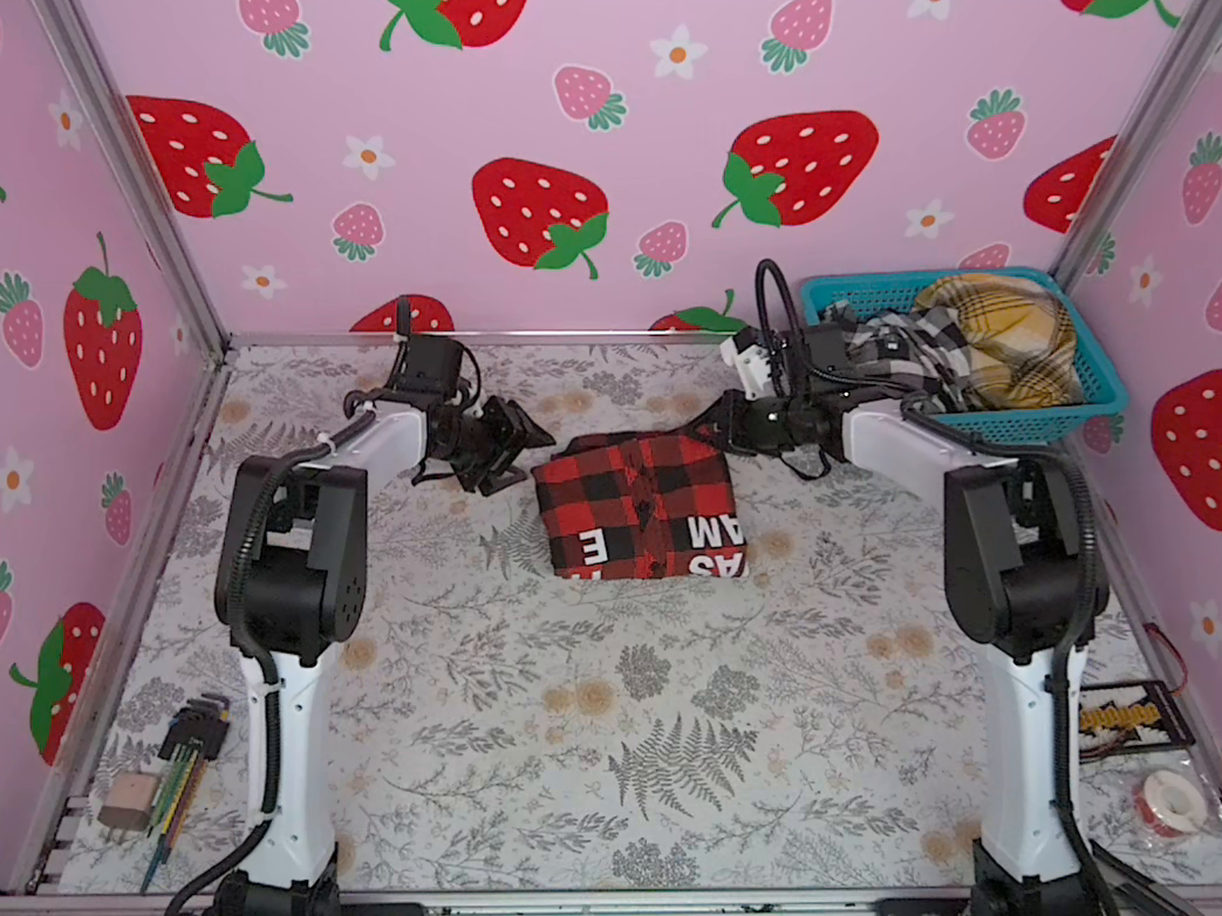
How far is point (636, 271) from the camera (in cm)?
119.0
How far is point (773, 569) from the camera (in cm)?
100.2
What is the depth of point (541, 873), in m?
0.800
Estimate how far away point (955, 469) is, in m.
0.626
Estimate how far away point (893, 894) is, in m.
0.775
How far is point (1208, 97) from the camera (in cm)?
94.1
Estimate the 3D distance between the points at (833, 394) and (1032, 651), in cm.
31.2
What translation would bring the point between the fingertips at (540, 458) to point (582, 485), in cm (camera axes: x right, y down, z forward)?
5.1, 2.9, -5.8
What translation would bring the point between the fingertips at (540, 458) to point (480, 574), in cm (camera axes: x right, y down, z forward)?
-6.8, 13.4, -4.6
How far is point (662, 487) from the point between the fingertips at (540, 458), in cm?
15.8
